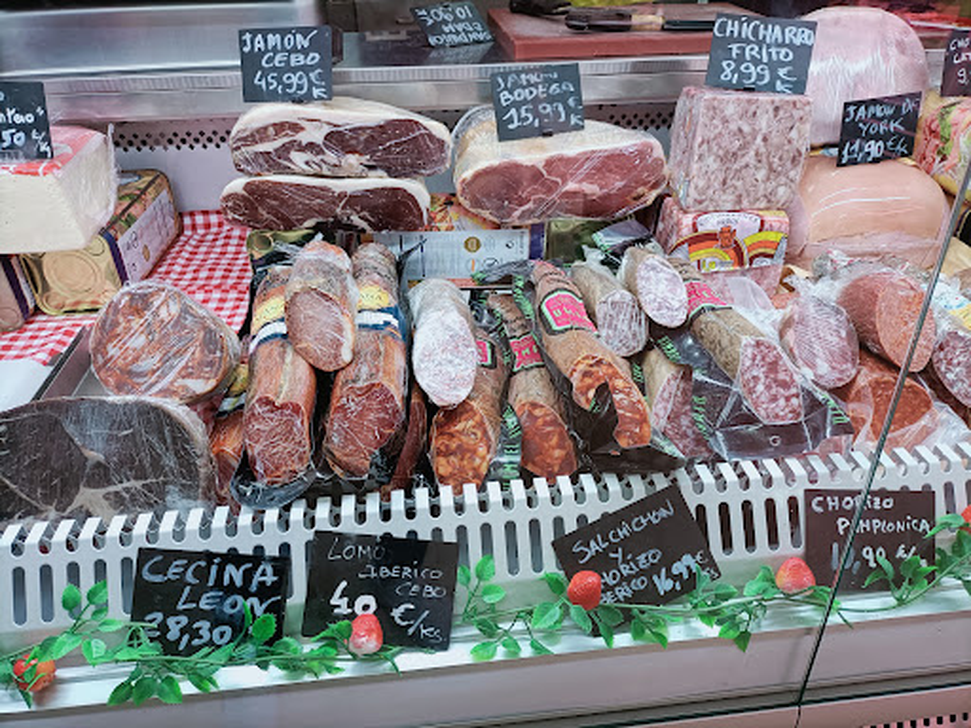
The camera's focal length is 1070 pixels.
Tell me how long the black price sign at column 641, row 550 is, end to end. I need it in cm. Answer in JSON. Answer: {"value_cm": 13.4}
